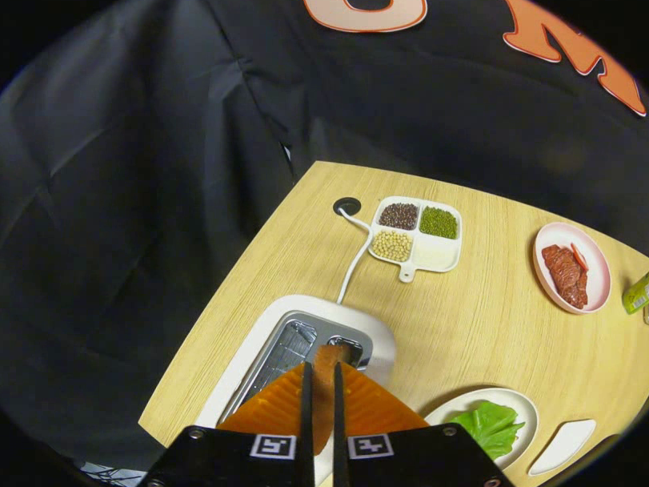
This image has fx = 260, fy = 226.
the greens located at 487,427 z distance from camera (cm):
20.0
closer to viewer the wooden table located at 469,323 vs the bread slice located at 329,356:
bread slice
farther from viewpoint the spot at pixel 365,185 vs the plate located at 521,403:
spot at pixel 365,185
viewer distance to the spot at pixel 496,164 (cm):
49.6
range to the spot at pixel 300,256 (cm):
46.3
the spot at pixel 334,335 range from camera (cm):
19.3
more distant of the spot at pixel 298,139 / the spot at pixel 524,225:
spot at pixel 298,139
